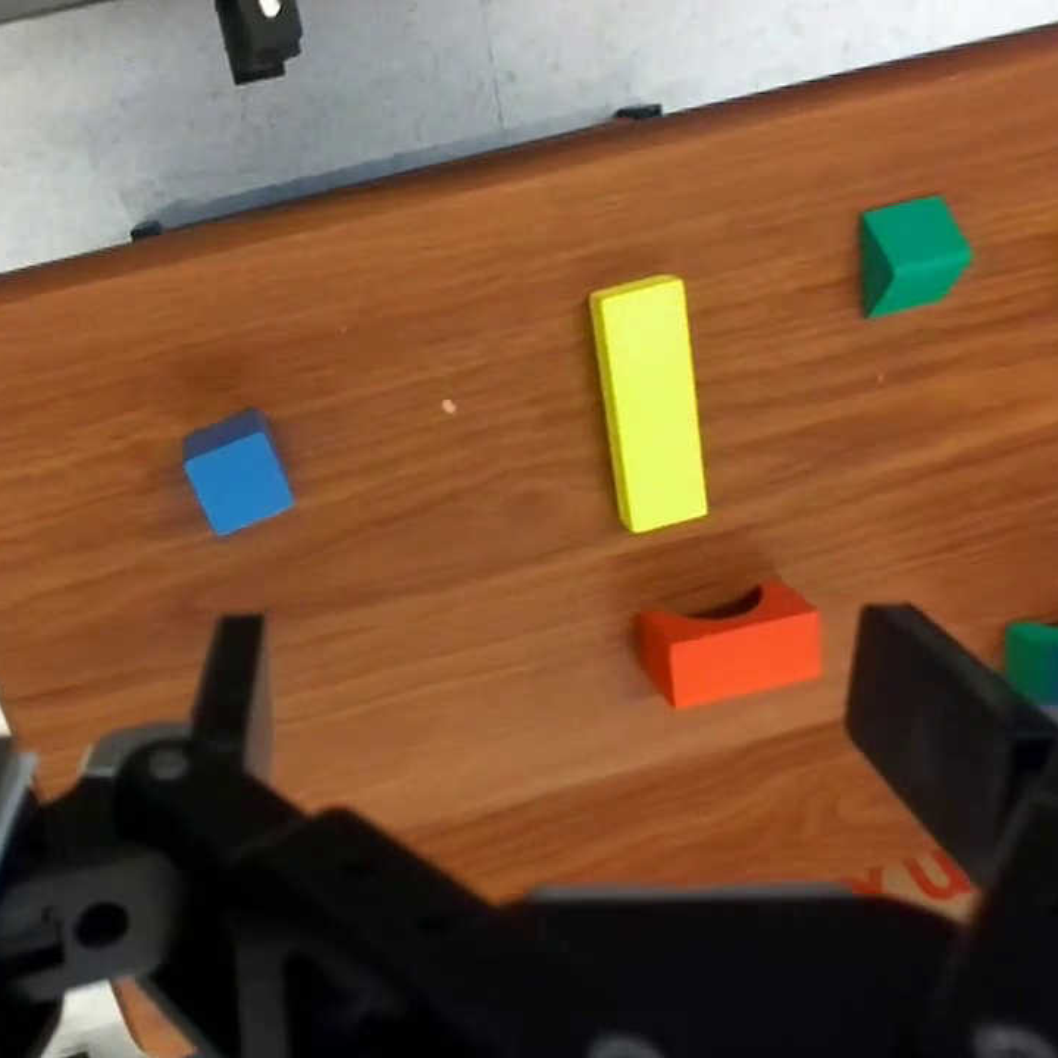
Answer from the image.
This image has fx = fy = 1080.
- How wide is the yellow block at column 639, row 310, so I know how far to open the claw?
- Best guess: 3.3 centimeters.
- Before I go further, how long is the yellow block at column 639, row 310?
- close to 9.1 centimeters
